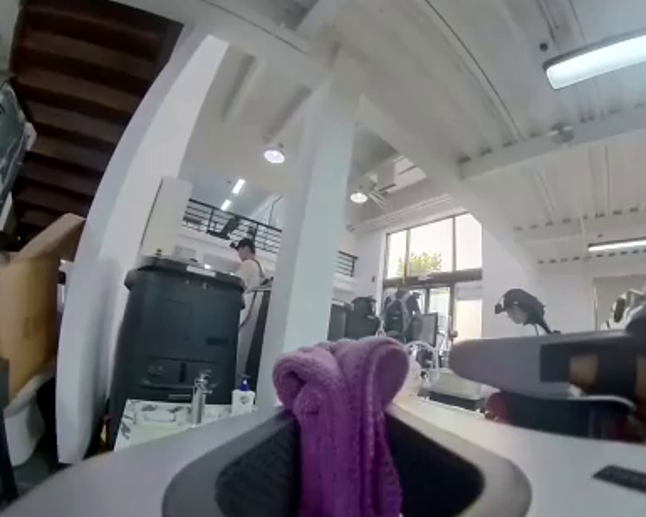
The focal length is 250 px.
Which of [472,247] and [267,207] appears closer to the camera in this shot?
[472,247]

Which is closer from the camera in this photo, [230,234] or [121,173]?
[121,173]

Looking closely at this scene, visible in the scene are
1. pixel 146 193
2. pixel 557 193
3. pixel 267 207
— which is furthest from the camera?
pixel 267 207

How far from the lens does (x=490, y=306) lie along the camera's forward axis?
15.487 ft

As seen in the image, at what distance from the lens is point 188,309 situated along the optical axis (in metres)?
1.051

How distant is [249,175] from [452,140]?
513.2cm

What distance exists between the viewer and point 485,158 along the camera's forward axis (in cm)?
208.5

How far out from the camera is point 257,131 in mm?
5926

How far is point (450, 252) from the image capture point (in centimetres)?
582.4

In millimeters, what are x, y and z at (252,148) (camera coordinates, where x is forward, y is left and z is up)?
(6098, 1767, 2770)

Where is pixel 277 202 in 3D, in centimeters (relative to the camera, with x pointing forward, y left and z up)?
(680.1, 122.2, 152.7)

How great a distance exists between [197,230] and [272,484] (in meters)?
5.928

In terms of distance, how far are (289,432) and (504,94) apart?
2319 millimetres

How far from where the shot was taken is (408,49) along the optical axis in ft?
4.512

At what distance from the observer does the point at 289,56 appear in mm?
1331

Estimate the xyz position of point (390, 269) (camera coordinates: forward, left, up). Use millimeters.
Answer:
(6891, -1862, -289)

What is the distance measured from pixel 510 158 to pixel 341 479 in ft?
8.623

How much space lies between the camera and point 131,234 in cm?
132.3

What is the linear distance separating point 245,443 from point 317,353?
41 millimetres

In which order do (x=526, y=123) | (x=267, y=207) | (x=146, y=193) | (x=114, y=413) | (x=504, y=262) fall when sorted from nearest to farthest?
(x=114, y=413) → (x=146, y=193) → (x=526, y=123) → (x=504, y=262) → (x=267, y=207)

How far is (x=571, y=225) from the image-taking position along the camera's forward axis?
260.4cm

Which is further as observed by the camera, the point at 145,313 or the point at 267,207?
the point at 267,207

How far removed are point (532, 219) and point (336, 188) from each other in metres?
3.260
